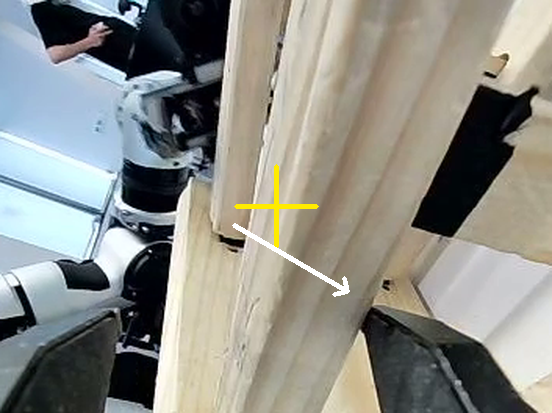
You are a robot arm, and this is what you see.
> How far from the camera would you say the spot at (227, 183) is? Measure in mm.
~211 mm.
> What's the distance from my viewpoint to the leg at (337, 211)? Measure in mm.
~74 mm.
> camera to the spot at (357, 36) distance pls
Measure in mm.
~65 mm.
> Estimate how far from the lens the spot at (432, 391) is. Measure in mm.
~68 mm.
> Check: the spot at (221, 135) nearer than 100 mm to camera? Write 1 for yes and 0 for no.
0
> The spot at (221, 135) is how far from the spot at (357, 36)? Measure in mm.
~152 mm.
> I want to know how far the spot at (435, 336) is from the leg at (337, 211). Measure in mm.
~25 mm.
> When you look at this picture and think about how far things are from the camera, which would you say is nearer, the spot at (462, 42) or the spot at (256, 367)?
The spot at (462, 42).
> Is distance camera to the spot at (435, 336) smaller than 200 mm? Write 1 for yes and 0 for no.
1
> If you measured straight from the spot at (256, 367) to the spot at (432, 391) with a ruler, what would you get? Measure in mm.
~35 mm.
